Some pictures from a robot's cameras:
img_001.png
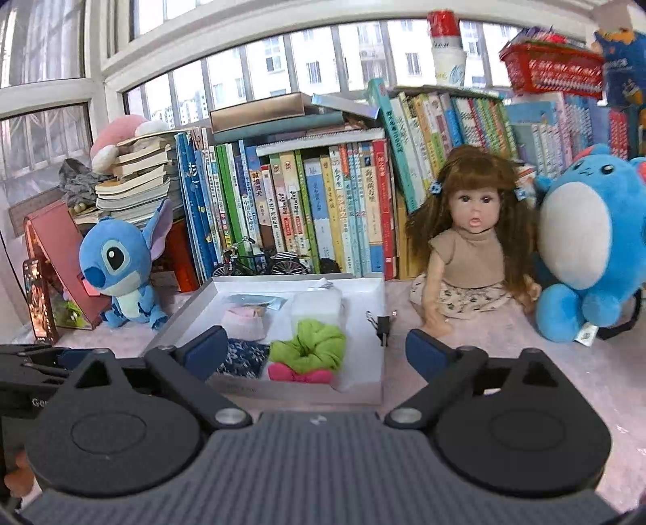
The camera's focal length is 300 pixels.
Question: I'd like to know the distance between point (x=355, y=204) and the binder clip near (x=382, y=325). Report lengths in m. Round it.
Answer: Somewhere around 0.23 meters.

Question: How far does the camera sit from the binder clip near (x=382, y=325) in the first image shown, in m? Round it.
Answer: About 0.33 meters.

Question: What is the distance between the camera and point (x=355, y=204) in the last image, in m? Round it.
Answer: Roughly 0.49 meters.

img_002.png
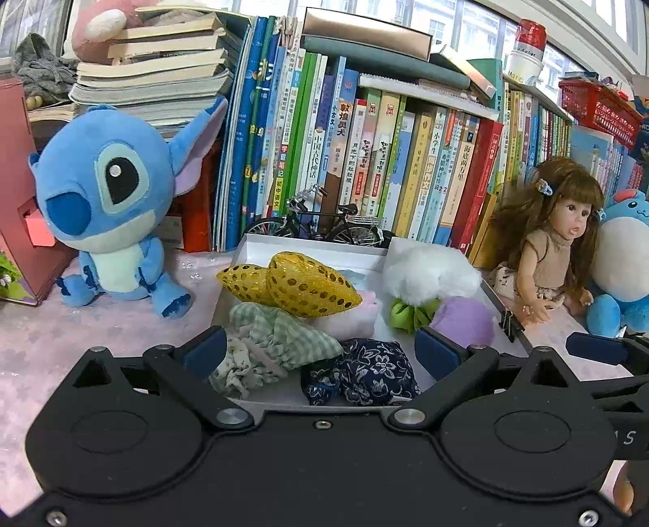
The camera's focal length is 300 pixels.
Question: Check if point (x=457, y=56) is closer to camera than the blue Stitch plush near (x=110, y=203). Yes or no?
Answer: No

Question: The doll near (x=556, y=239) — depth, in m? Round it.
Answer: I'd estimate 0.33 meters.

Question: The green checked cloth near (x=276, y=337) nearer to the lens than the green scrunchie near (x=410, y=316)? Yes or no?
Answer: Yes

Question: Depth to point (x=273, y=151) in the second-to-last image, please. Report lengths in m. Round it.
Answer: I'd say 0.45 meters.

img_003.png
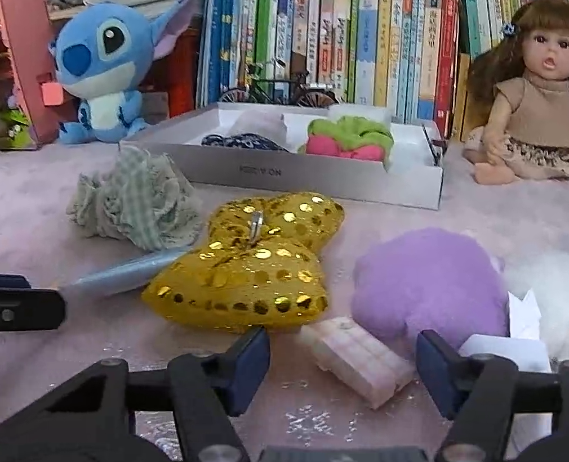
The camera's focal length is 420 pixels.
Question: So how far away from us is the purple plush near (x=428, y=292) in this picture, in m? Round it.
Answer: Close to 0.18 meters.

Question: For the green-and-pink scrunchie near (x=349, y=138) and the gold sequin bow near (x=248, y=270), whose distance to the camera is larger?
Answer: The green-and-pink scrunchie, I'd say.

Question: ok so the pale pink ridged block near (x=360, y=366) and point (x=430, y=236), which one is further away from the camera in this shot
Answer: Point (x=430, y=236), by depth.

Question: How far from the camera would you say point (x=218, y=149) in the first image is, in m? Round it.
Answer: Somewhere near 0.46 meters.

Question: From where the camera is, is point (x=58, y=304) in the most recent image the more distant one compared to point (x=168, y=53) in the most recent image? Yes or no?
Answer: No

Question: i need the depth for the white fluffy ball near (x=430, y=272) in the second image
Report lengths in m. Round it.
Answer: The camera is 0.27 meters from the white fluffy ball near (x=430, y=272) in the second image.

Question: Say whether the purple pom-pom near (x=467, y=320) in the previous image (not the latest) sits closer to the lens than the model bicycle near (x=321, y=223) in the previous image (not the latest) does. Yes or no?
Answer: Yes

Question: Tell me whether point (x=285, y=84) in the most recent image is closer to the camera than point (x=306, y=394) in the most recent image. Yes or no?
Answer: No

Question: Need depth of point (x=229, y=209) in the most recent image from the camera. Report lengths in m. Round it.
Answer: Looks like 0.23 meters.

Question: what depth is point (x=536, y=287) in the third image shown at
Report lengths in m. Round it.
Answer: It's roughly 0.16 meters from the lens.

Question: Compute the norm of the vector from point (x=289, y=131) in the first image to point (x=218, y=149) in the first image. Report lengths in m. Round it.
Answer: Just about 0.12 meters.

